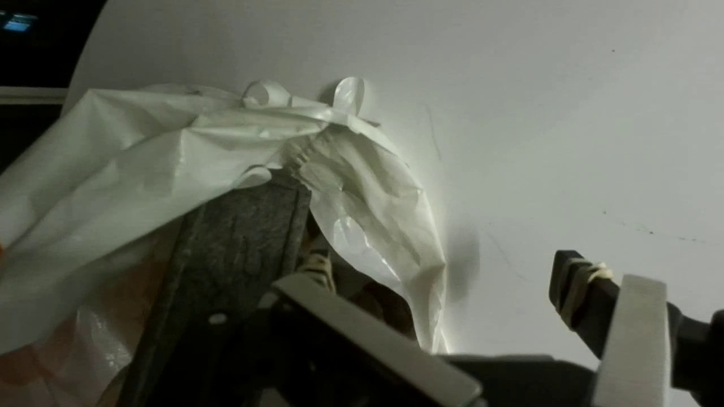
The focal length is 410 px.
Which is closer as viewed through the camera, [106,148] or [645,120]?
[645,120]

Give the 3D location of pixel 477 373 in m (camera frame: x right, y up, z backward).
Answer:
(0.024, -0.036, -0.088)

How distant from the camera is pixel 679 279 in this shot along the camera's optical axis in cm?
15.9

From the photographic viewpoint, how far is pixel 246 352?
107 millimetres

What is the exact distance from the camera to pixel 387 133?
0.210 metres

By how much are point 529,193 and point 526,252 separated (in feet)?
0.090

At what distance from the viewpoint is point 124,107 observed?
0.678ft

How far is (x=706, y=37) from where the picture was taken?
14.2 cm

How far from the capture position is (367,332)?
0.304ft

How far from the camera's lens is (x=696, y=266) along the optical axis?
0.156 meters

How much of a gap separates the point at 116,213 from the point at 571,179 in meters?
0.188

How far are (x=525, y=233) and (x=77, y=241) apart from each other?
190 millimetres

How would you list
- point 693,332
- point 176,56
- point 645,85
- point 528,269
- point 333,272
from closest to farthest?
1. point 693,332
2. point 645,85
3. point 528,269
4. point 333,272
5. point 176,56

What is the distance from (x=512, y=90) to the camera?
0.578 feet

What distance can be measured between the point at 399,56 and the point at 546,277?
0.403 ft

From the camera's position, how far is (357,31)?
21.0 centimetres

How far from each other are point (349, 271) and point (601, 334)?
0.121 meters

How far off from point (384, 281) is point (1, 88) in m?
1.691

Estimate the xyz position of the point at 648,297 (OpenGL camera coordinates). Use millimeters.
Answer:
(76, -25, -111)

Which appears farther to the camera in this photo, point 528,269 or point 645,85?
point 528,269

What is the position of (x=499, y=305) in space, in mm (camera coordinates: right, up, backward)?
(65, -48, -198)

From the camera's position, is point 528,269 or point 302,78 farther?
point 302,78

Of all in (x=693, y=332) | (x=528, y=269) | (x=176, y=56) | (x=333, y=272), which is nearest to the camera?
(x=693, y=332)
